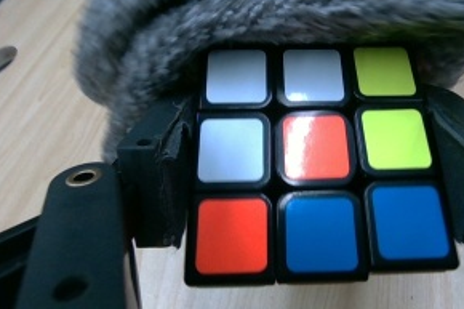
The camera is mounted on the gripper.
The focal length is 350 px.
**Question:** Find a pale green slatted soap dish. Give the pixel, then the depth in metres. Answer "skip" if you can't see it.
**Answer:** skip

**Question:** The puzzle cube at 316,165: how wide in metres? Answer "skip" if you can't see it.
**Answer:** 0.057 m

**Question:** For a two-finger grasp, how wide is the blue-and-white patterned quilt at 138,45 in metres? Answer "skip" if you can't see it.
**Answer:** skip

